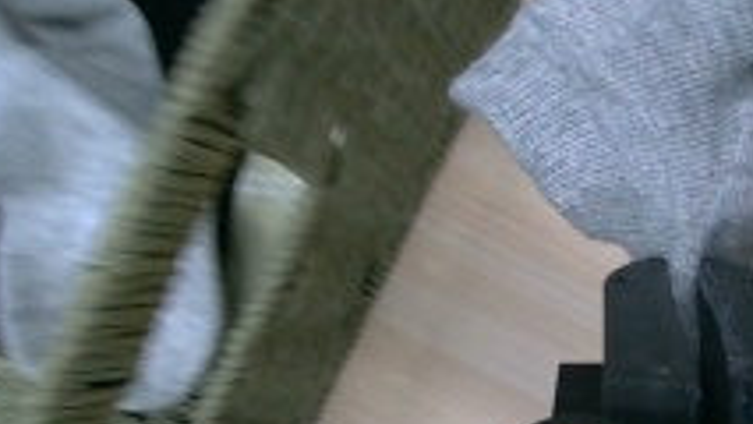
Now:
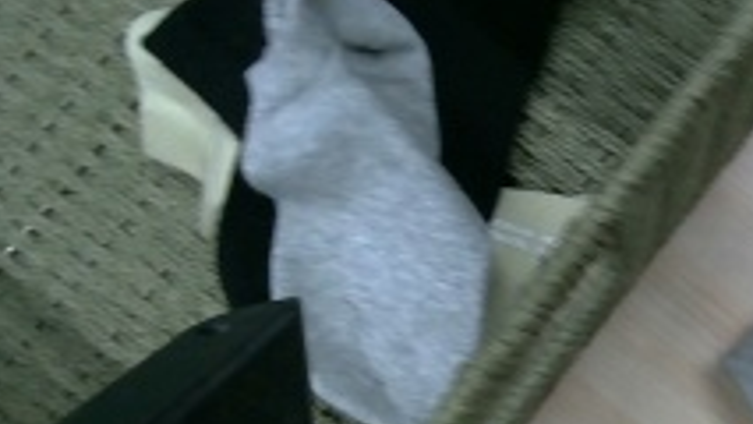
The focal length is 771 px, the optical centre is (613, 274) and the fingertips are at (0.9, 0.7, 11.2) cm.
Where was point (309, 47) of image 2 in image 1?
out of view
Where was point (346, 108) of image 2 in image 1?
[15, 79]
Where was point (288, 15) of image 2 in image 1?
out of view
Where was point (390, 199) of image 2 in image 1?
[103, 170]
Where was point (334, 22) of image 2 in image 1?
out of view
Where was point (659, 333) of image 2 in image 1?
[454, 259]
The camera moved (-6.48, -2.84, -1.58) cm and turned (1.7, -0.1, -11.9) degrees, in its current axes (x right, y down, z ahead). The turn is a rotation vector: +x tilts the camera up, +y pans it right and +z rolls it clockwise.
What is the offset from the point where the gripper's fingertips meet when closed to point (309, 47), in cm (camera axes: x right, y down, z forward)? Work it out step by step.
Match in image 1: out of view, so can't triangulate
Estimated depth: about 20.9 cm
Right of the camera = (x - centre x) * depth / focal length = (309 - 613) * 20.9 / 771 = -8.2 cm
Down from the camera = (y - centre y) * depth / focal length = (47 - 274) * 20.9 / 771 = -6.2 cm
Offset = (right, down, depth) - fingertips = (-8.2, -6.2, 20.9) - (0.9, 0.7, 11.2) = (-9.1, -6.9, 9.7) cm
Would the fingertips close on that exact spot? no
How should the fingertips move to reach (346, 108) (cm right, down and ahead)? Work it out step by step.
Match in image 1: (15, 79)
Lens distortion: small
With the camera's turn undone = (15, 79) rotated by (-1.7, 0.1, 11.9) degrees = (73, -14)
Disparity in x = 73 - 346 = -273 px
Pixels from centre = 73 - 613 = -540 px
Depth = (focal length * move right - pixels from centre * move ahead) / disparity = (771 * (-6.48) - (-540) * (-1.58)) / (-273) = (-4996.08 - 853.2) / (-273) = -5849.28 / (-273) = 21.4 cm
Right of the camera = (x - centre x) * depth / focal length = (346 - 613) * 21.4 / 771 = -7.4 cm
Down from the camera = (y - centre y) * depth / focal length = (108 - 274) * 21.4 / 771 = -4.6 cm
Offset = (right, down, depth) - fingertips = (-7.4, -4.6, 21.4) - (0.9, 0.7, 11.2) = (-8.3, -5.3, 10.2) cm
Would the fingertips close on that exact spot? no
